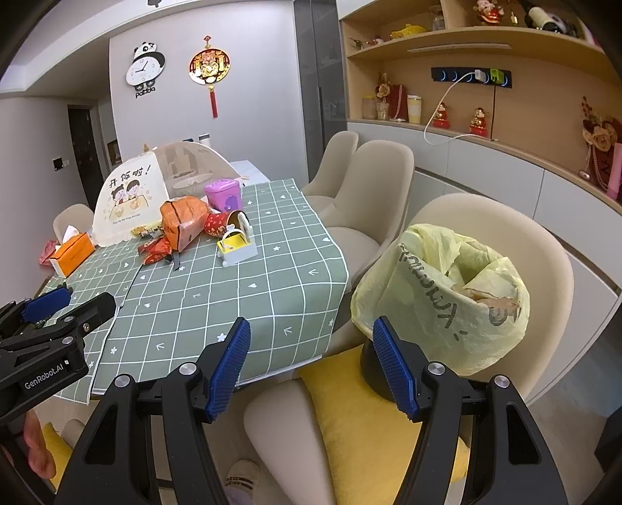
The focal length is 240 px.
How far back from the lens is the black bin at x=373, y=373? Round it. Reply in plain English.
It's roughly 41 cm from the lens.

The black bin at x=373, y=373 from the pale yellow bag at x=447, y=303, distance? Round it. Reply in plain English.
Somewhere around 24 cm.

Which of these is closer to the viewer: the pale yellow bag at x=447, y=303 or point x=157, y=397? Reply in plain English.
Point x=157, y=397 is nearer the lens.

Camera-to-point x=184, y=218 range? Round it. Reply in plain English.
46 cm from the camera.

